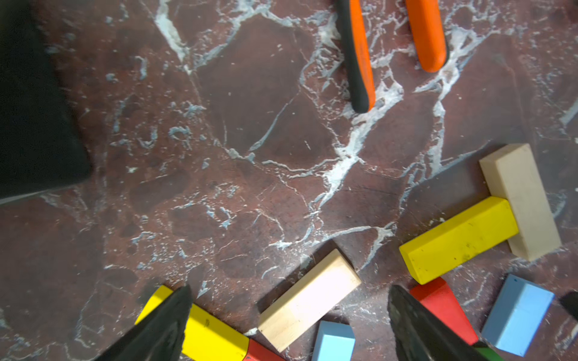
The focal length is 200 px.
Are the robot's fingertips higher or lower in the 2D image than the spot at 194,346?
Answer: Higher.
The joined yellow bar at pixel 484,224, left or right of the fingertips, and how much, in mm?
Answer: Right: 160 mm.
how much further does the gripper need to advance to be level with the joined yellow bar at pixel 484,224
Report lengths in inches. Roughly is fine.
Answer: 3 in.
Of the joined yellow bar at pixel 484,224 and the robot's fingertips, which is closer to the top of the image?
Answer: The joined yellow bar at pixel 484,224.
